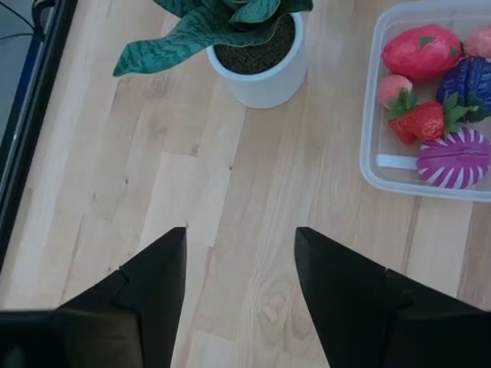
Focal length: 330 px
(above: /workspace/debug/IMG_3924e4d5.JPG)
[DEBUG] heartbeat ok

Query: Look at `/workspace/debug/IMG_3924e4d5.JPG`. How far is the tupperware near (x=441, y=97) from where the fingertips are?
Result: 11 in
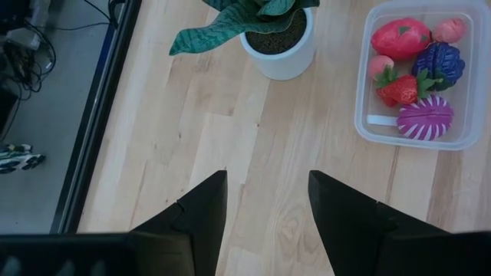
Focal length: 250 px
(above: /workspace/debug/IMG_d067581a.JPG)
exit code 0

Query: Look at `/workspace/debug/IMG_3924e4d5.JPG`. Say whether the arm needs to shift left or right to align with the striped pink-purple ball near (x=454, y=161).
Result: right
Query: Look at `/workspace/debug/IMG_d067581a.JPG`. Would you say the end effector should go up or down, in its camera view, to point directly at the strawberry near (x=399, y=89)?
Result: up
